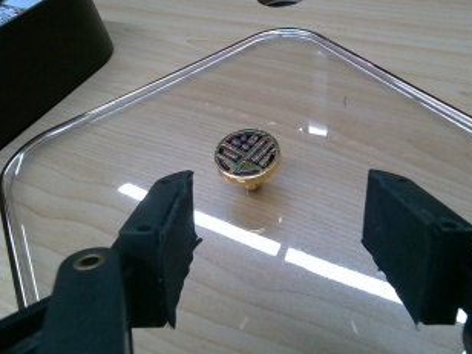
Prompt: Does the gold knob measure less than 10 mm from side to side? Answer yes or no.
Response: No.

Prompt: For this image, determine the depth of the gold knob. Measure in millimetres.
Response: 164 mm.

